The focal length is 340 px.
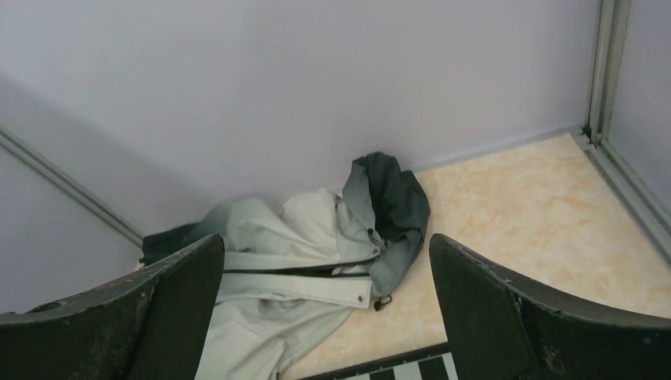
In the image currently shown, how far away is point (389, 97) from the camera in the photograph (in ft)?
2.192

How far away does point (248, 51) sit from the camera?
0.617 metres

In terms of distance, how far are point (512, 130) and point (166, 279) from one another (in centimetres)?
75.0

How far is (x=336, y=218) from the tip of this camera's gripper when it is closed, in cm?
51.7

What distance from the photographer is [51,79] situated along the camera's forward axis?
0.676m

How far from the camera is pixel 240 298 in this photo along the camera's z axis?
2.141ft

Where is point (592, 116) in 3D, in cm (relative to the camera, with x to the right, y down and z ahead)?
(49.5, -14.6, 65.3)

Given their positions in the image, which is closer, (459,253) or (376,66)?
(459,253)

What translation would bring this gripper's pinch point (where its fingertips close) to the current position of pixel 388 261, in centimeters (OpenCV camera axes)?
(9.3, 9.7, 43.3)

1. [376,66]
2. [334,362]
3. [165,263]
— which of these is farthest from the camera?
[376,66]

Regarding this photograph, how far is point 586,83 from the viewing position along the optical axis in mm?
624

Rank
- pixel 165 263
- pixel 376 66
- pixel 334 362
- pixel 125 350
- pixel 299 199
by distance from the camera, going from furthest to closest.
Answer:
1. pixel 299 199
2. pixel 376 66
3. pixel 334 362
4. pixel 165 263
5. pixel 125 350

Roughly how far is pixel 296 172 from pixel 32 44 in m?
0.554

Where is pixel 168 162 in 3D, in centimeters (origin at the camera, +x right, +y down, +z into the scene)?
(-40.6, -7.2, 82.4)

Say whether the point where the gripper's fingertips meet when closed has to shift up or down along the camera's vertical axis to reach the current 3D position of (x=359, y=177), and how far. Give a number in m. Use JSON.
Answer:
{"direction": "up", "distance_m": 0.050}

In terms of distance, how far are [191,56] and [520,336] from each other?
0.695m

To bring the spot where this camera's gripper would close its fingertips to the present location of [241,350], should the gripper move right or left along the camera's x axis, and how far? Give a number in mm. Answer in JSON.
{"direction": "left", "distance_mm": 150}

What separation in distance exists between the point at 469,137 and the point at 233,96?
19.56 inches

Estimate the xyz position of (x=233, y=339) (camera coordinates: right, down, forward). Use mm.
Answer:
(-173, 247, 573)

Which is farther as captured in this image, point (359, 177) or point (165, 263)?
point (359, 177)

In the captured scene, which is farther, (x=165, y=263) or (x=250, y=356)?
(x=250, y=356)

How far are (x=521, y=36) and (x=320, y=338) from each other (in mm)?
612

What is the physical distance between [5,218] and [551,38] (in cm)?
116.2

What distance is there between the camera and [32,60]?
65.0 centimetres

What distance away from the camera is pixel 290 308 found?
61.5cm

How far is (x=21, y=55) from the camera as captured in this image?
0.642 metres

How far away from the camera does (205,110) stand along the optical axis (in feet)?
2.340
